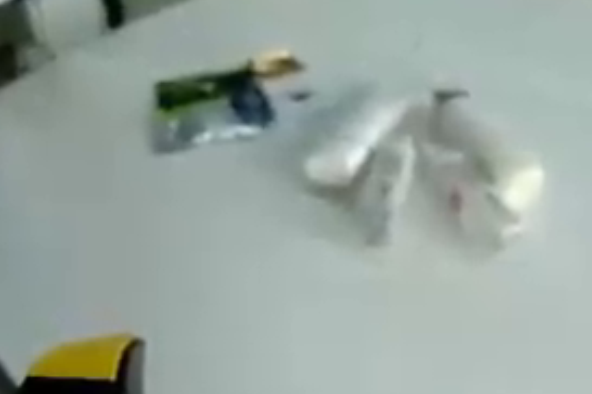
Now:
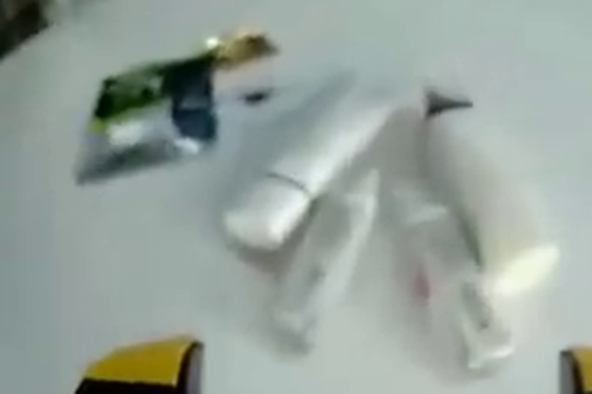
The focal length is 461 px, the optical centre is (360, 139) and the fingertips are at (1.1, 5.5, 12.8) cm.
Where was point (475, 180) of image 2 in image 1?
[484, 136]
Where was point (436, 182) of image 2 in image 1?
[452, 141]
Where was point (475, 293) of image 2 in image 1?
[495, 197]
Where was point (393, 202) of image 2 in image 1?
[426, 153]
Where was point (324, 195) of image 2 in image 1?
[377, 149]
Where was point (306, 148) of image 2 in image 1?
[359, 120]
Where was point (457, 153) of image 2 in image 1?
[467, 121]
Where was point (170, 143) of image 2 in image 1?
[233, 127]
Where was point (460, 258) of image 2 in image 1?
[480, 182]
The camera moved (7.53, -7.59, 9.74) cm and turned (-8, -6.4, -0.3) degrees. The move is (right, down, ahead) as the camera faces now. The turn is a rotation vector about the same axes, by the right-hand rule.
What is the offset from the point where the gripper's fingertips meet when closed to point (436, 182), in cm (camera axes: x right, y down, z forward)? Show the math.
Match in image 1: (452, 141)
Lens distortion: small
With the camera's turn undone = (452, 141) rotated by (8, 6.4, 0.3) degrees = (508, 76)
Disparity in y = 76 - 182 = -106 px
Pixels from centre = 76 - 139 = -63 px
Depth = (focal length * move down - pixels from centre * move ahead) / disparity = (461 * (-7.59) - (-63) * 9.74) / (-106) = (-3498.99 - (-613.62)) / (-106) = -2885.37 / (-106) = 27.2 cm
Right of the camera = (x - centre x) * depth / focal length = (436 - 360) * 27.2 / 461 = 4.5 cm
Down from the camera = (y - centre y) * depth / focal length = (182 - 139) * 27.2 / 461 = 2.5 cm
From the fingertips = (right, down, depth) - fingertips = (4.5, 2.5, 27.2) - (1.1, 5.5, 12.8) = (3.4, -3.0, 14.4) cm
If I closed now, would that point be between the fingertips? no
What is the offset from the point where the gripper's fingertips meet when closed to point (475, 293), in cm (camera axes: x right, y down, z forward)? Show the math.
Match in image 1: (495, 197)
Lens distortion: large, but it mostly cancels out here
With the camera's turn undone = (495, 197) rotated by (8, 6.4, 0.3) degrees = (552, 134)
Disparity in y = 134 - 293 = -159 px
Pixels from centre = 134 - 139 = -5 px
Depth = (focal length * move down - pixels from centre * move ahead) / disparity = (461 * (-7.59) - (-5) * 9.74) / (-159) = (-3498.99 - (-48.7)) / (-159) = -3450.29 / (-159) = 21.7 cm
Right of the camera ≈ 5.8 cm
Down from the camera ≈ 7.7 cm
From the fingertips = (right, down, depth) - fingertips = (5.8, 7.7, 21.7) - (1.1, 5.5, 12.8) = (4.7, 2.2, 8.9) cm
If I closed now, would that point be between the fingertips? no
